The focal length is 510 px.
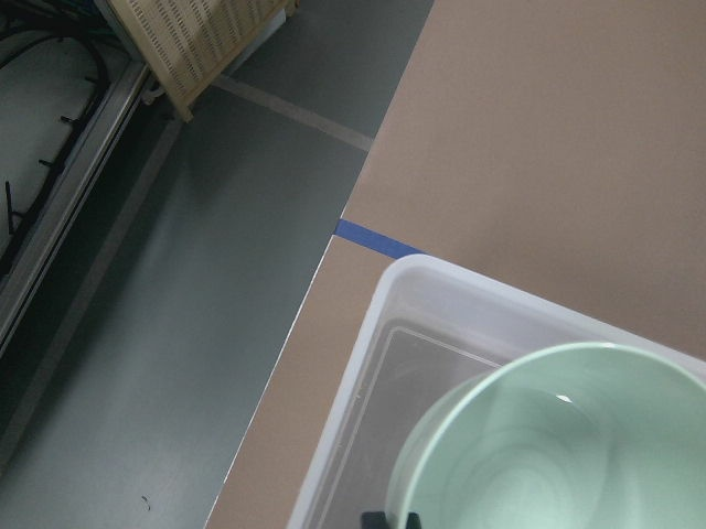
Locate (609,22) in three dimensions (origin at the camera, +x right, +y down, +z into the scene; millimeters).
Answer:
(156, -150, 312)

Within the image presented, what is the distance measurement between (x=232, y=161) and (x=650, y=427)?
42.45 inches

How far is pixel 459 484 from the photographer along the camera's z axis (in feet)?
0.722

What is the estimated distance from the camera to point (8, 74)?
1061 millimetres

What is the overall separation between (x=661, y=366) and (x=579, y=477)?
7.3 cm

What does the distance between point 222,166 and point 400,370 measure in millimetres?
982

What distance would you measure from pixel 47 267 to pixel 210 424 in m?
0.447

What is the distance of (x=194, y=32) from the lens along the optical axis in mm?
1004

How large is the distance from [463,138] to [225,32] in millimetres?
956

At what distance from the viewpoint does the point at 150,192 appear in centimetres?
113.8

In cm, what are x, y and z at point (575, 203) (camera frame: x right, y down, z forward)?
(12.5, -3.6, 29.0)

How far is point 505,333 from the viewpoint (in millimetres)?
268

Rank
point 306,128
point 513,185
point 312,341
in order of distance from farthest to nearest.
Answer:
point 306,128
point 513,185
point 312,341

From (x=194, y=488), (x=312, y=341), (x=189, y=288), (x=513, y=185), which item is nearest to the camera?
(x=312, y=341)

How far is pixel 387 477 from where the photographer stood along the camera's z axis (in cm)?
25.9

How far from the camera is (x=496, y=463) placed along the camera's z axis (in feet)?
0.737

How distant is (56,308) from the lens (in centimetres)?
108.3

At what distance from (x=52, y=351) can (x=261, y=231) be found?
0.498m

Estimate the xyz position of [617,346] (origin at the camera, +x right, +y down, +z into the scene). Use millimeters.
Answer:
(90, 27, 175)

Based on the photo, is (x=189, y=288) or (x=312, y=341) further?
(x=189, y=288)

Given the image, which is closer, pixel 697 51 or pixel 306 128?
pixel 697 51

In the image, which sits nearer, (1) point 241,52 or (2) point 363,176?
(2) point 363,176

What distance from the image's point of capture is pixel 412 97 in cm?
29.8
